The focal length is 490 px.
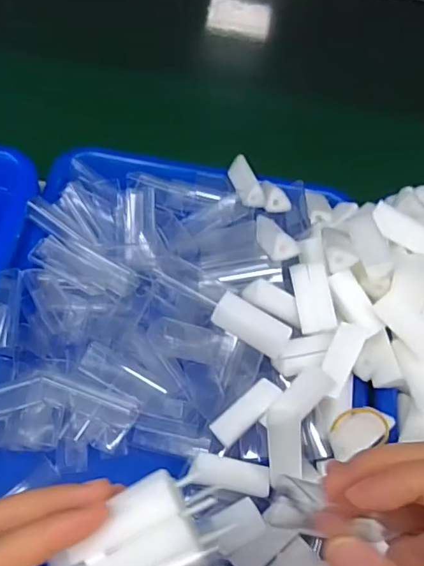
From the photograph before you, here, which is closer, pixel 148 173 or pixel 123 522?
pixel 123 522

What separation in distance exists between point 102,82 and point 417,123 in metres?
0.496

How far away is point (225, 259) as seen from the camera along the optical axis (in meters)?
0.371

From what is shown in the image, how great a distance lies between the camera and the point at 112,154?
407 millimetres

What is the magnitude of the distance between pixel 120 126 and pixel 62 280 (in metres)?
0.438

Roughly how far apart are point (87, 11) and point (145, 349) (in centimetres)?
51.2

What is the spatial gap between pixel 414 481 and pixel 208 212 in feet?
0.837

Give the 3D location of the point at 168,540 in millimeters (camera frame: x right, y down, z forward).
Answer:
(-16, 96, 168)

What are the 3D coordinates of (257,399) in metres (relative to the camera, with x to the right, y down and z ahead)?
(0.027, 0.069, 0.287)

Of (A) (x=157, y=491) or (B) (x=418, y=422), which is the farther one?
(B) (x=418, y=422)

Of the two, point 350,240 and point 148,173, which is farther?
point 148,173

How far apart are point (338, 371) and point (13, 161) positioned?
27.6cm

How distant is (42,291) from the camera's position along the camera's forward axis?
12.79 inches

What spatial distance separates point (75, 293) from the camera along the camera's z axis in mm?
313

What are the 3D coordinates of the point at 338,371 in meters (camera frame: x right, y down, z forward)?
(0.073, 0.053, 0.289)

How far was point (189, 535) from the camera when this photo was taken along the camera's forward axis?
170 millimetres

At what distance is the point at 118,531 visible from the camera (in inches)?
6.62

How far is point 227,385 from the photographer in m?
0.308

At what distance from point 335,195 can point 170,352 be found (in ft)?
0.646

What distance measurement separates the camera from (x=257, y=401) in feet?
0.939

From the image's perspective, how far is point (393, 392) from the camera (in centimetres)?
32.1

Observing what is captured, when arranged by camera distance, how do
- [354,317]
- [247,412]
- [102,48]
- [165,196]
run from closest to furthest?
[247,412] < [354,317] < [165,196] < [102,48]

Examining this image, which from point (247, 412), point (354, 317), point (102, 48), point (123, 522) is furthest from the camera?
point (102, 48)
